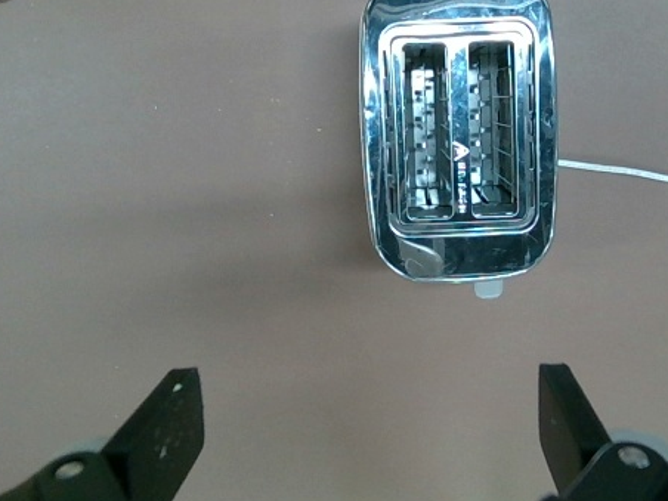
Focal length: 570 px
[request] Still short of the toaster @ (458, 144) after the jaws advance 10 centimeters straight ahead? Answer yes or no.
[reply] yes
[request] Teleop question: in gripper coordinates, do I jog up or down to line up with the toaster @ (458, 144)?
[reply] up
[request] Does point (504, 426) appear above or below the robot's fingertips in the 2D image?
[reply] below
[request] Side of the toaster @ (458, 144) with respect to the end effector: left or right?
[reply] right
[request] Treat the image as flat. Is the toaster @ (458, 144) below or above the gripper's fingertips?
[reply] above
